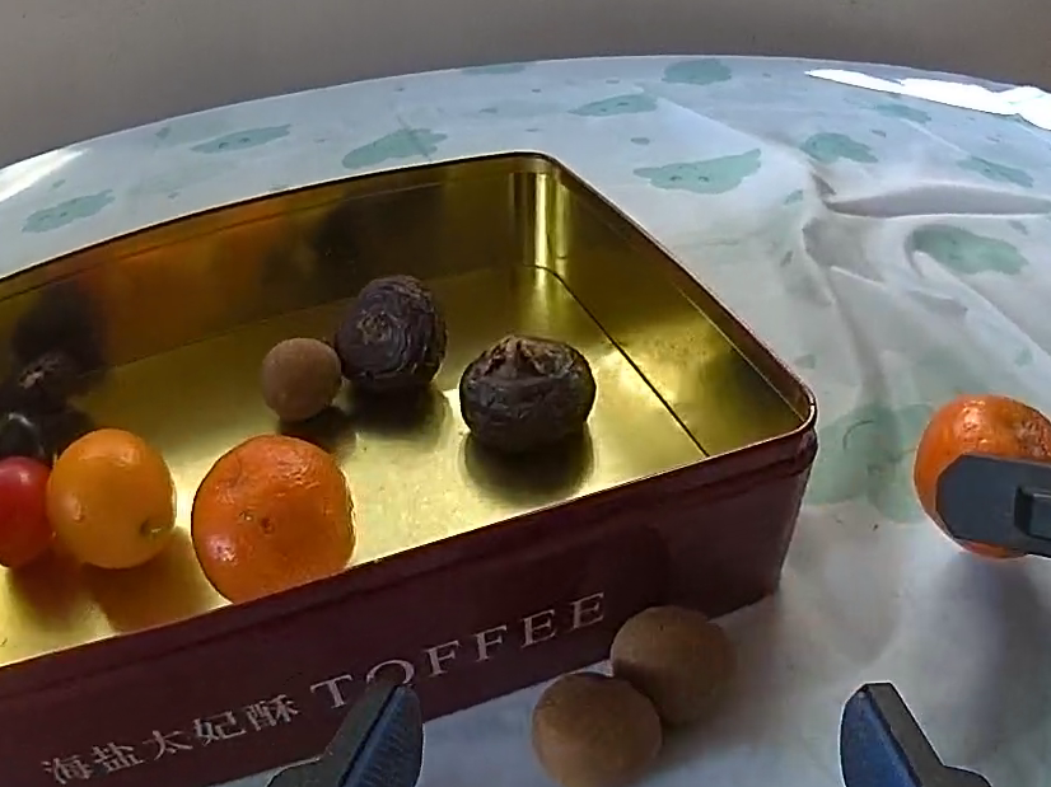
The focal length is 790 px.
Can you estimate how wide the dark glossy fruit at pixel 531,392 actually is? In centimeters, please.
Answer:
About 3.7 centimeters
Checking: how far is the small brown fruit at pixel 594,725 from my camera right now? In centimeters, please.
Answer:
About 14.0 centimeters
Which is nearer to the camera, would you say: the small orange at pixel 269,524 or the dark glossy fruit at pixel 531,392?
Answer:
The small orange
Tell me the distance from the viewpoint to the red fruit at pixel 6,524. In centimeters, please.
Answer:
About 16.0 centimeters
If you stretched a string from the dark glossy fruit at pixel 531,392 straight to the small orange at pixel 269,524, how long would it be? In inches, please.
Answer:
About 3.1 inches
